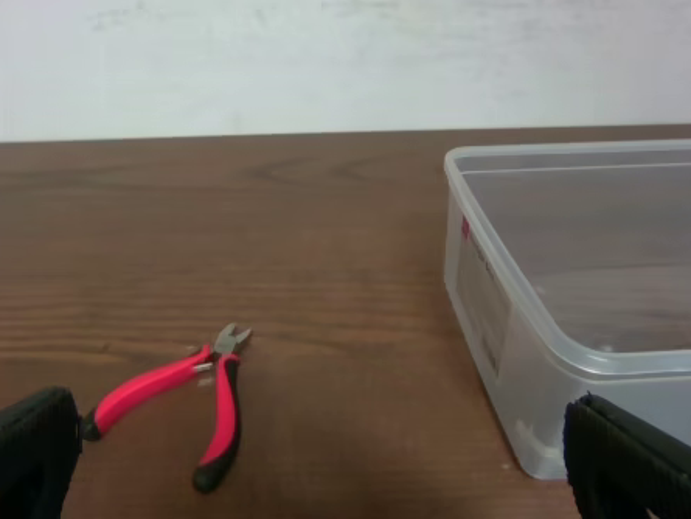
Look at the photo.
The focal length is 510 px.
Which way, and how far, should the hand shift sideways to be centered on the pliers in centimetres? 6.6 centimeters to the left
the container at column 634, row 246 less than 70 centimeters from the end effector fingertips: Yes
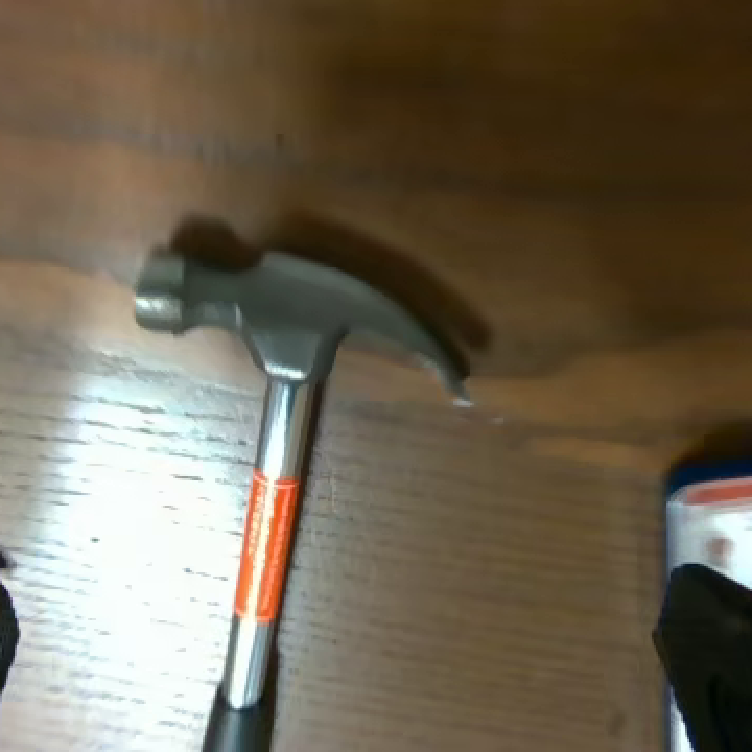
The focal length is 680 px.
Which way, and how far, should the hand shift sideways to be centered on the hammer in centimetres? 0.8 centimeters to the left
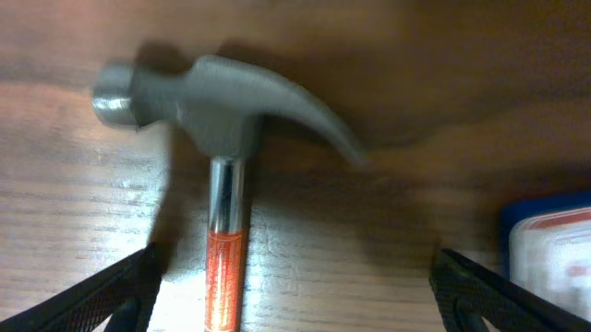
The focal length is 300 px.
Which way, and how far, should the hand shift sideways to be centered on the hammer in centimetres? 1.9 centimeters to the left
